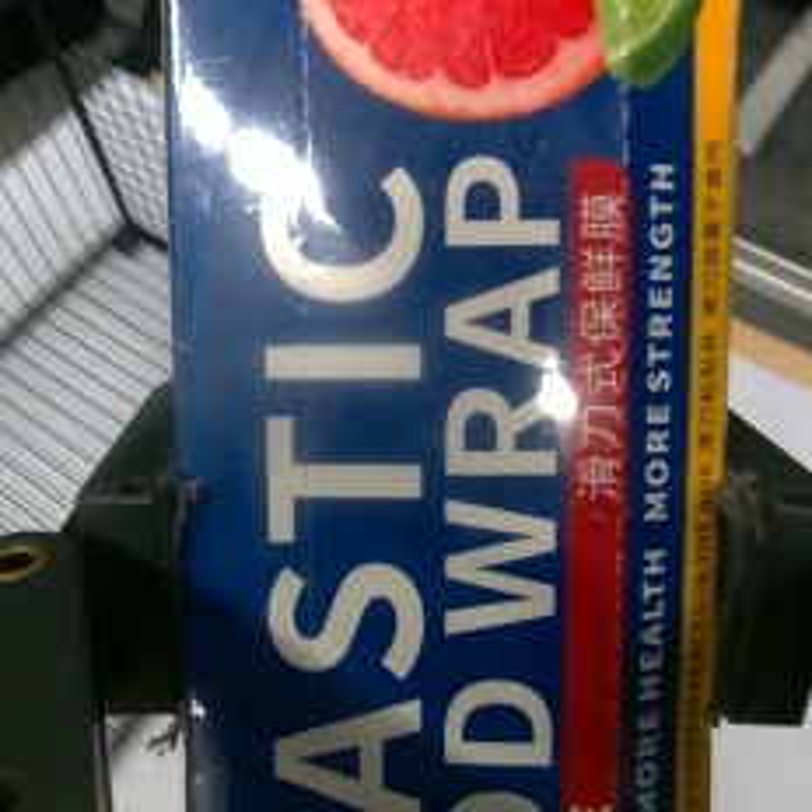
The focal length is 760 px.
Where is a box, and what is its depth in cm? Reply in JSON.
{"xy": [449, 138], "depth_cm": 6.2}
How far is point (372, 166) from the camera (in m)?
0.063
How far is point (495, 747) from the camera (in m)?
0.067
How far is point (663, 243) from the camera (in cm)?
6.2
